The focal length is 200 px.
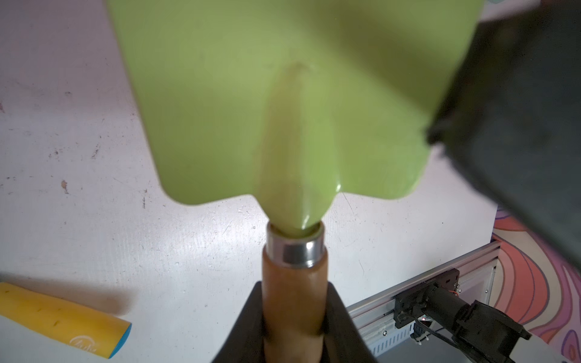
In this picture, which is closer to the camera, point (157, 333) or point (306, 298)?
point (306, 298)

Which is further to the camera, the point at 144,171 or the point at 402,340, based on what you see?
the point at 402,340

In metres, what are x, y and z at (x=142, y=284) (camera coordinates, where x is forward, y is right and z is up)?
(0.207, -0.152, -0.101)

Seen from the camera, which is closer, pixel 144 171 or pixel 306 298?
pixel 306 298

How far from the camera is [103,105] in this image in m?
0.167

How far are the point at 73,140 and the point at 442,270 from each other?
2.054ft

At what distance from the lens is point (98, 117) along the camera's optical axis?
6.60 inches

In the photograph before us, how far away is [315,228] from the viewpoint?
68 mm

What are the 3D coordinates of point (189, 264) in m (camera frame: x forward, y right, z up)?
(0.223, -0.111, -0.088)

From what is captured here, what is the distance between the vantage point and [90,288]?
189 millimetres

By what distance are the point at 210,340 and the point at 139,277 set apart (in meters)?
0.116

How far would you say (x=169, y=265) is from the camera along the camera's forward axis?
0.215 meters

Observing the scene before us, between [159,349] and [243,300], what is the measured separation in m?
0.098

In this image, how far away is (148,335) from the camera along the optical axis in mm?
219

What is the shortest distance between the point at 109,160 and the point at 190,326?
0.626ft

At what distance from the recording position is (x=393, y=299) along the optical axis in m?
0.393

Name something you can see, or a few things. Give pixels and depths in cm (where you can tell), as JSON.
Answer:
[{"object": "shovel", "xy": [283, 109]}, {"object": "yellow handle", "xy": [60, 317], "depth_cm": 16.1}]

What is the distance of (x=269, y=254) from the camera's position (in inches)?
2.81
